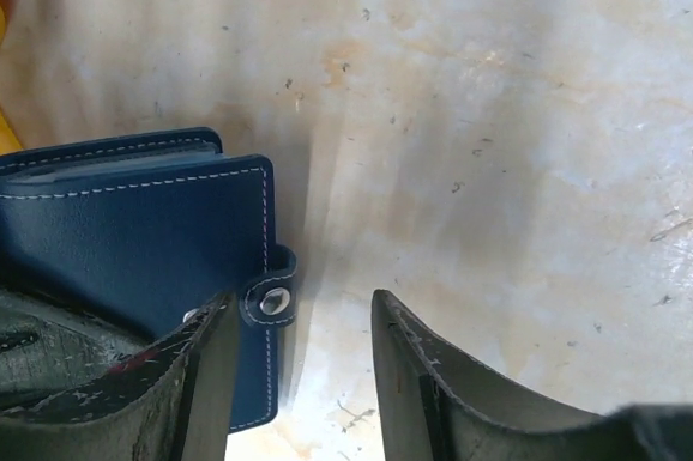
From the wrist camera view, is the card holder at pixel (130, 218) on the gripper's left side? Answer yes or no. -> Yes
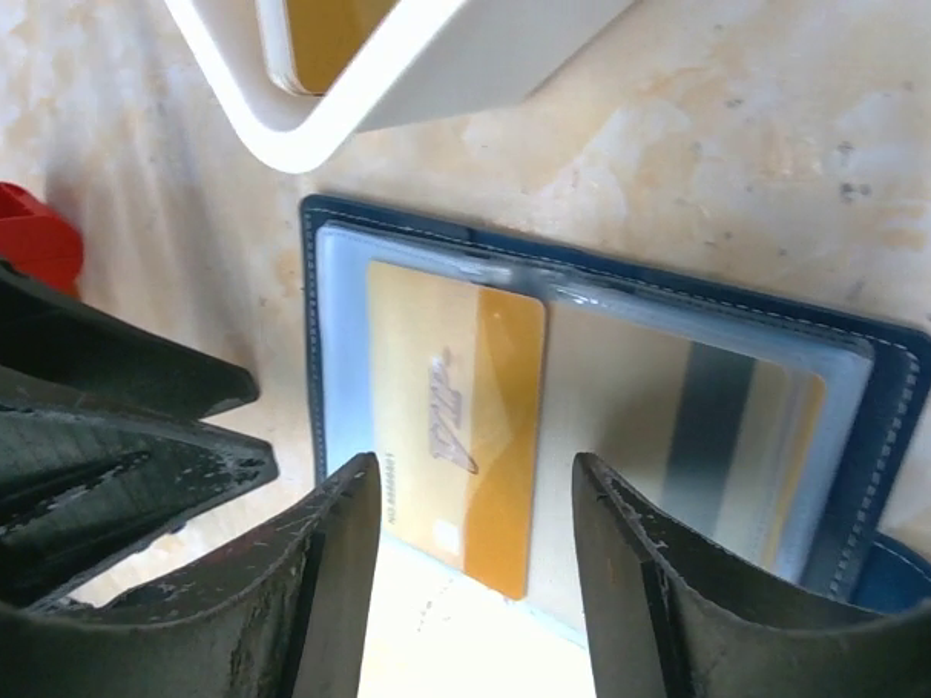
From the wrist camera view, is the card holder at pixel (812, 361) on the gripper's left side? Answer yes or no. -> No
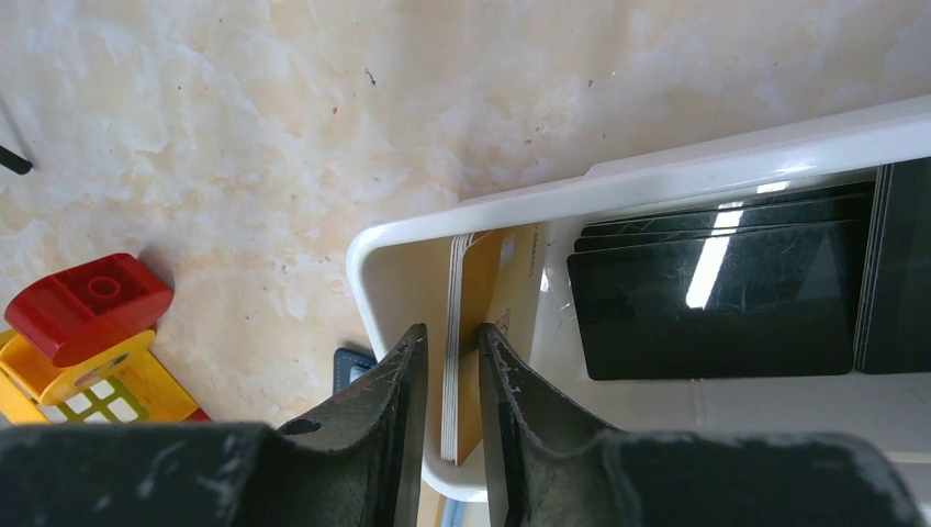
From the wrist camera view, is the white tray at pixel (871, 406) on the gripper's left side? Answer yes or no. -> No
